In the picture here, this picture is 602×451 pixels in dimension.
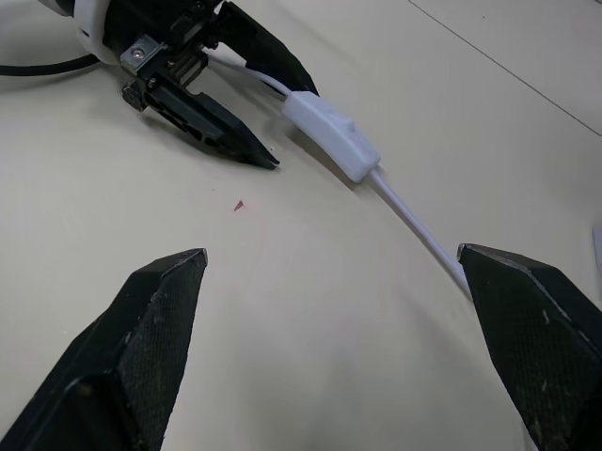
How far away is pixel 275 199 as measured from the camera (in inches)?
7.65

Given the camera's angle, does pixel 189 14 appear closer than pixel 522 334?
No

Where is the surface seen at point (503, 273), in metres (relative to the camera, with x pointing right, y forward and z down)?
(0.046, 0.081, 0.011)

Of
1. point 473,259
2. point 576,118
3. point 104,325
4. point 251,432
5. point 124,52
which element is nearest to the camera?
point 104,325

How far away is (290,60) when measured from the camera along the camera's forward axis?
212 mm

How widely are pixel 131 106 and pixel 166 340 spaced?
179mm

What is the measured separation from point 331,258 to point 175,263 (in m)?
0.105

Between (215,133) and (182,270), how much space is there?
0.120 metres

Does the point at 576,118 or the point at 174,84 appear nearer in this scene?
the point at 174,84

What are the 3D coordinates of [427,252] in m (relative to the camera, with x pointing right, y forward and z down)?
(0.066, 0.187, 0.014)

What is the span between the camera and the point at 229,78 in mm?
233

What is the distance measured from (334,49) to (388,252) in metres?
0.161

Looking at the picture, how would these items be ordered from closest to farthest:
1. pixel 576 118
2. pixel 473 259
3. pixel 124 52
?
pixel 473 259 → pixel 124 52 → pixel 576 118

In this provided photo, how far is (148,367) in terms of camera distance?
65 mm

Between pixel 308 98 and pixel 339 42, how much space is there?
0.094 meters

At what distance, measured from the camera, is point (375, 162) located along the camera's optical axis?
0.198 meters

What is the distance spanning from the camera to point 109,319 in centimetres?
6.4

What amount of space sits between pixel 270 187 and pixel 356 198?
0.047 metres

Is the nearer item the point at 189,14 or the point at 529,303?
the point at 529,303

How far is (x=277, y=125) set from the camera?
0.220m

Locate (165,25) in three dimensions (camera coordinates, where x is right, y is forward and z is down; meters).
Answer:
(-0.061, 0.172, -0.093)

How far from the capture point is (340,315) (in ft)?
0.533

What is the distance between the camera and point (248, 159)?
0.203 metres
